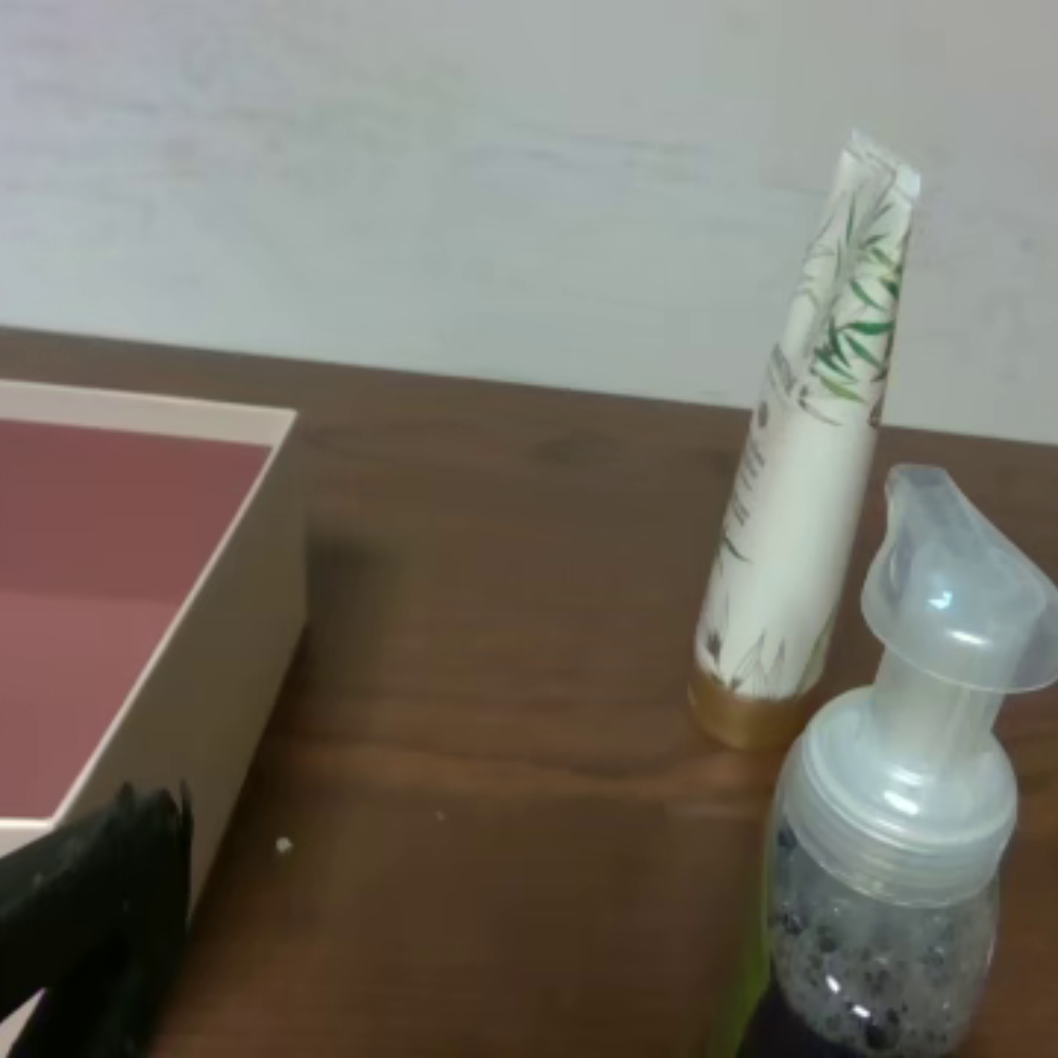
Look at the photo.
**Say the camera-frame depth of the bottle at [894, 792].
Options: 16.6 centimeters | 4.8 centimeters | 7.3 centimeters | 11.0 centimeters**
16.6 centimeters

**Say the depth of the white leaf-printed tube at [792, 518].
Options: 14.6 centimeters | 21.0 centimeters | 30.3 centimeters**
30.3 centimeters

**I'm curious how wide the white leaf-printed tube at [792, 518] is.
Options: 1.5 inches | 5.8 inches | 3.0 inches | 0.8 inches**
1.5 inches

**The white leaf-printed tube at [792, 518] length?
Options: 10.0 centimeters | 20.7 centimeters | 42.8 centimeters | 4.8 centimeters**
20.7 centimeters

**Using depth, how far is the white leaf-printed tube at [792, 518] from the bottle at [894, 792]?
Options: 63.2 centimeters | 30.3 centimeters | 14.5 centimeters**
14.5 centimeters

